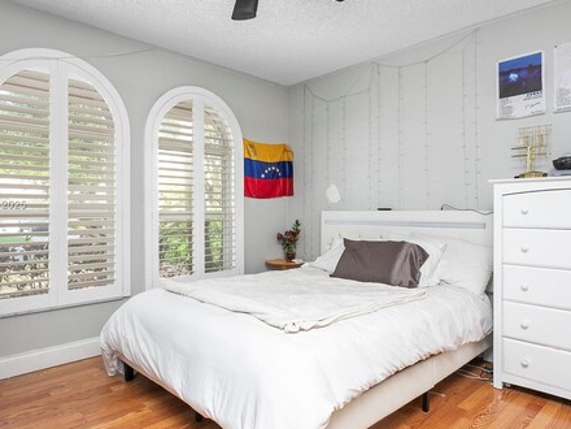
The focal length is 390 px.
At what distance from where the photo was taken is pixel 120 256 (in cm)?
332

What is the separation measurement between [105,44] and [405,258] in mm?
2996

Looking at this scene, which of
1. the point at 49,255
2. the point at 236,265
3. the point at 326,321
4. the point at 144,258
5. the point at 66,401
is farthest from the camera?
the point at 236,265

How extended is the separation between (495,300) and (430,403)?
2.69 ft

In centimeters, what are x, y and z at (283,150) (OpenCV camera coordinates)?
(-3, -78, 475)

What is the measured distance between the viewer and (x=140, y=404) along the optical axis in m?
2.39

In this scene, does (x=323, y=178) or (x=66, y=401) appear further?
(x=323, y=178)

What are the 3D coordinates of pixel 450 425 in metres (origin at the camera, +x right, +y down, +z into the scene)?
(0.90, 1.15, 2.20)

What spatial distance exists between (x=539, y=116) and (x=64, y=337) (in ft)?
13.2

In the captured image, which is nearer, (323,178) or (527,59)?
(527,59)

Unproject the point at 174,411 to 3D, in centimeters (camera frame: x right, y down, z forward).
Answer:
(-66, 115, 232)

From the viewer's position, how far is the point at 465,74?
3333mm

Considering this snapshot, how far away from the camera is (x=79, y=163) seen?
10.1ft

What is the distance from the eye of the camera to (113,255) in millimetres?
3286

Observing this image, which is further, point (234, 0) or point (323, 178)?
point (323, 178)

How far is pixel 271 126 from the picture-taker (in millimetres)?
4684

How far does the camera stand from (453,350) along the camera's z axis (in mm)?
2437

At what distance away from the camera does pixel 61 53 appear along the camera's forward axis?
2993 millimetres

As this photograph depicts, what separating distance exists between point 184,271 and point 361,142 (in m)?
2.22

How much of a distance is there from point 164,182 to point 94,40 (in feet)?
4.27

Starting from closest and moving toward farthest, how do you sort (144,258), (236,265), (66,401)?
(66,401) → (144,258) → (236,265)

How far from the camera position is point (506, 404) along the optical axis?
2.44 m

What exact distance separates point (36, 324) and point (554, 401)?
3564 mm
